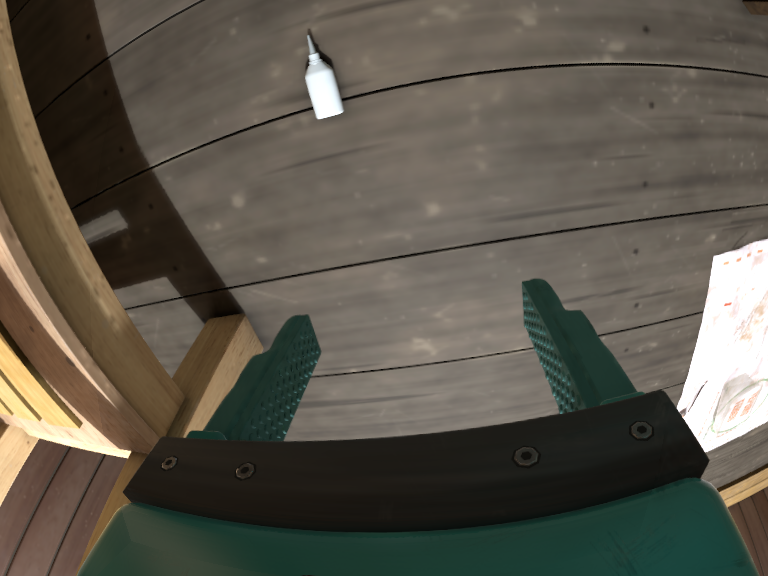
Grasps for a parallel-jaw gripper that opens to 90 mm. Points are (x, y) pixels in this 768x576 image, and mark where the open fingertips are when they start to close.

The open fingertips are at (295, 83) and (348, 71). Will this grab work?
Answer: Yes

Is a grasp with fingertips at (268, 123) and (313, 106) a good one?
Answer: No

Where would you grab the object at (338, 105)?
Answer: [[297, 83], [345, 68]]

